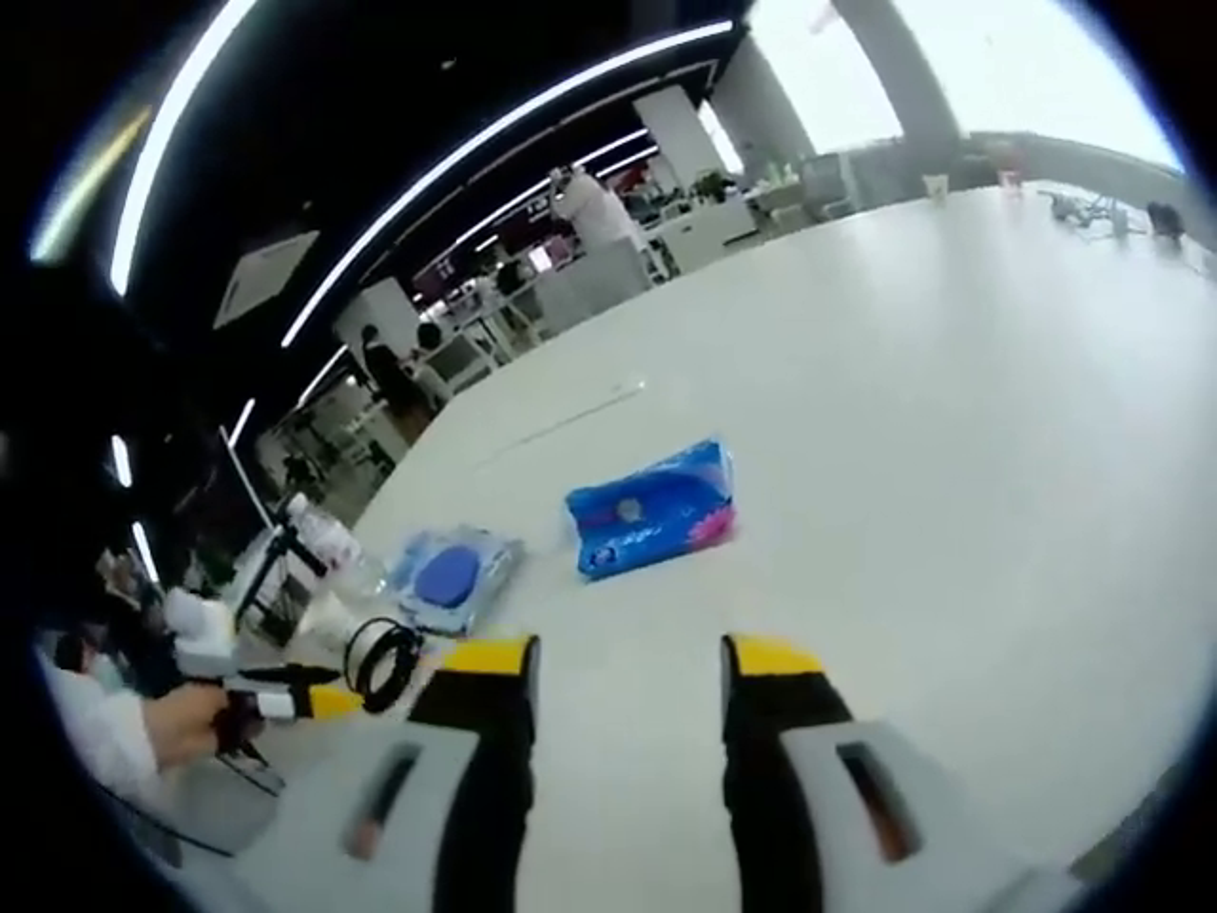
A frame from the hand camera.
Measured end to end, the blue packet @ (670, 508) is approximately one hundred twenty-seven millimetres.
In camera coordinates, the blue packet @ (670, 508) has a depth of three hundred one millimetres.
